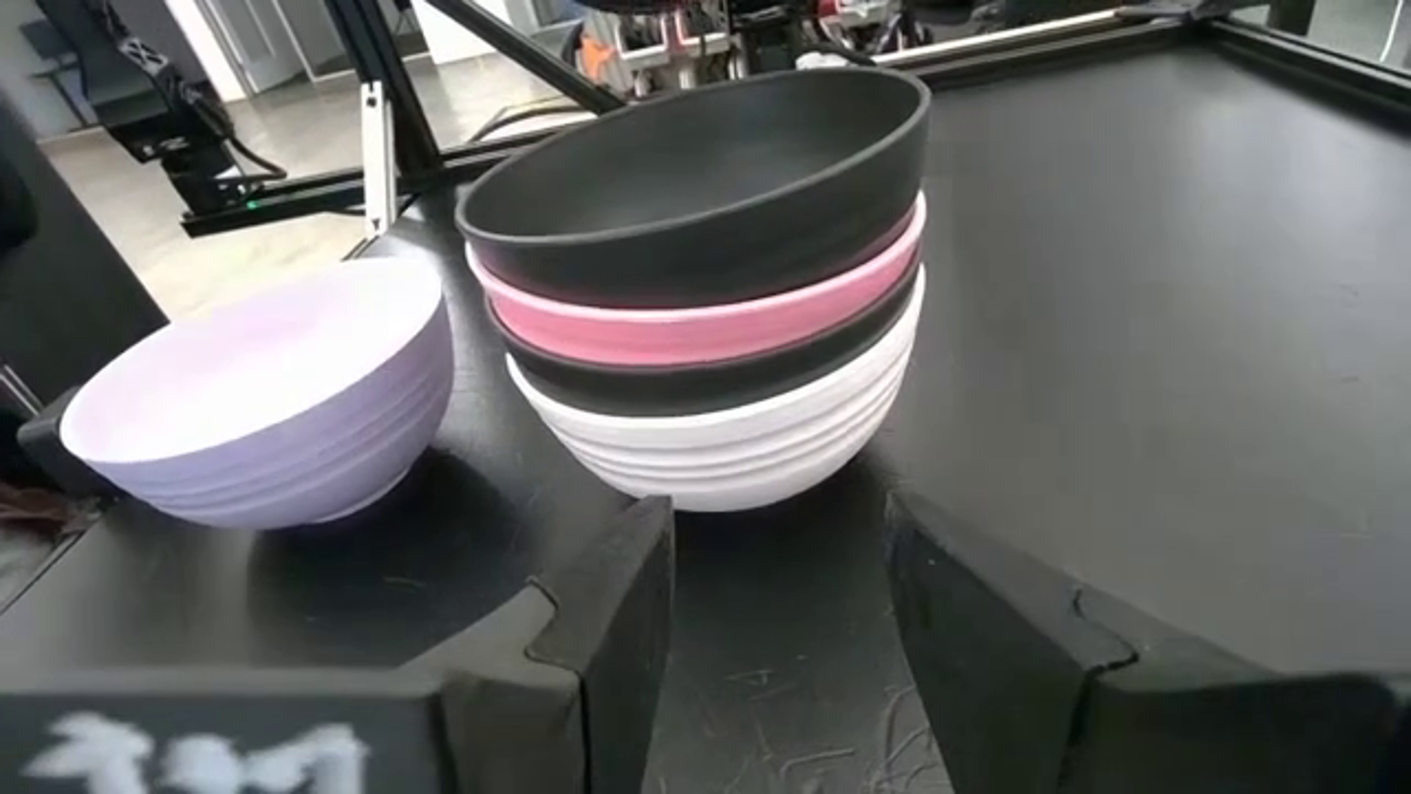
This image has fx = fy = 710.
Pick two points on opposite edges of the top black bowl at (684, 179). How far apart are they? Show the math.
Real size ≈ 12.3 cm
Opposite edges: (471, 244), (922, 154)
Size in the image = √((922 − 471)² + (244 − 154)²) = 460 px
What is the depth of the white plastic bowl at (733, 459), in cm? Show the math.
Real size ≈ 11.0 cm
Opposite edges: (567, 446), (902, 375)
Size in the image = √((902 − 567)² + (446 − 375)²) = 342 px
Distance from the camera = focal length × real size ÷ size in the image = 710 × 11.0 ÷ 342 = 22.8 cm
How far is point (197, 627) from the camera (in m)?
0.285
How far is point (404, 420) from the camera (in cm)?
28.2
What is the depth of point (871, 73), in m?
0.244
